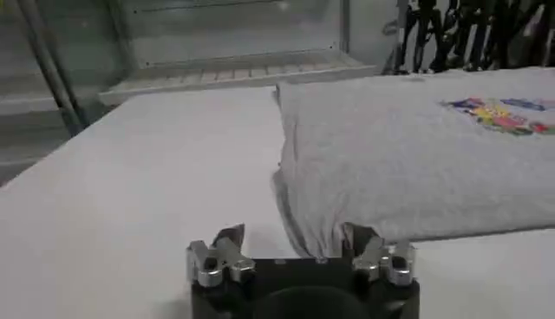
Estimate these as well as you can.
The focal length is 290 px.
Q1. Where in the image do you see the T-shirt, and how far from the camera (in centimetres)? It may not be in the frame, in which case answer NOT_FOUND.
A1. x=417, y=164, 30.2 cm

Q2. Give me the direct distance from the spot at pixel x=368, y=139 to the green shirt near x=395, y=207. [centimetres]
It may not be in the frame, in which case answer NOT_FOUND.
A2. NOT_FOUND

